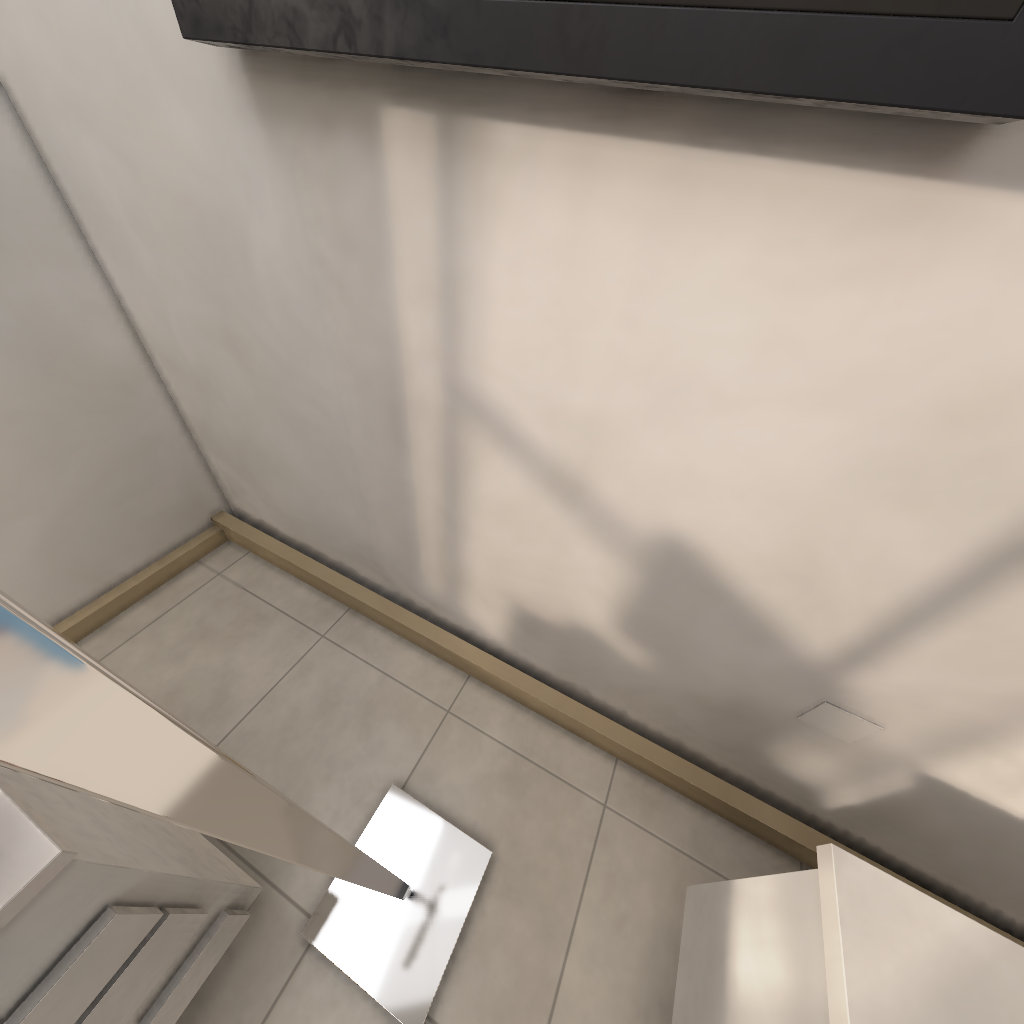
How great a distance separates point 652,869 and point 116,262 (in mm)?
2389

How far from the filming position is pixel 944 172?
1.329 feet

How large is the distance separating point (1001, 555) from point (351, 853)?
38.75 inches

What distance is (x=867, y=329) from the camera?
0.502m

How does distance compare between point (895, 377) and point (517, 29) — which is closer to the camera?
point (517, 29)

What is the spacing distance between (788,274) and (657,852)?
59.86 inches

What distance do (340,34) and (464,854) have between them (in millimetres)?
1717

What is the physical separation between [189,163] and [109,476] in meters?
1.139

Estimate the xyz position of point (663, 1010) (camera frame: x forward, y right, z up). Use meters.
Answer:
(0.972, 0.379, -1.247)

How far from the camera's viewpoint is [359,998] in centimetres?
93.6

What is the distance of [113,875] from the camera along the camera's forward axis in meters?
0.546

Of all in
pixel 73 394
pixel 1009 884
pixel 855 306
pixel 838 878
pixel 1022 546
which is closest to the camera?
pixel 855 306

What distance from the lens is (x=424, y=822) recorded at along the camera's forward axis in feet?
3.812

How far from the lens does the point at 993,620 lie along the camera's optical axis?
64.1 centimetres

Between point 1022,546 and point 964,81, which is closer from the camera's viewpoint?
point 964,81

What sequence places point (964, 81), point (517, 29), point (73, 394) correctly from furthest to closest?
1. point (73, 394)
2. point (517, 29)
3. point (964, 81)

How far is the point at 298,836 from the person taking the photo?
30.4 centimetres

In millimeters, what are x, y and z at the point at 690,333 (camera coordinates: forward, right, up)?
(593, 272, 272)

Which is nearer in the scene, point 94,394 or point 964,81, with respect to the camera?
point 964,81

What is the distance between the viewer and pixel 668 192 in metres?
0.510

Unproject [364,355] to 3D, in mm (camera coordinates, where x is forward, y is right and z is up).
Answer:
(915, -348, 369)

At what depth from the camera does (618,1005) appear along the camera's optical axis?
970 millimetres

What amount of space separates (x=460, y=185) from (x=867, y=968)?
1297mm
